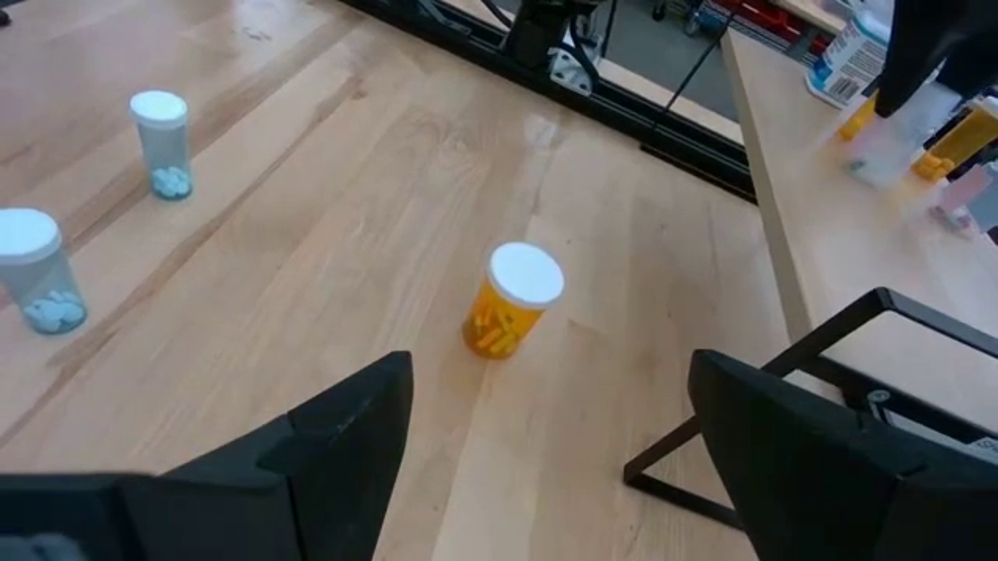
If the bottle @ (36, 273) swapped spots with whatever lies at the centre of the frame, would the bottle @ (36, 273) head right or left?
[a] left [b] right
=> b
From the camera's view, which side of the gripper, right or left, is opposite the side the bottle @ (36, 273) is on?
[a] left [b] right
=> b
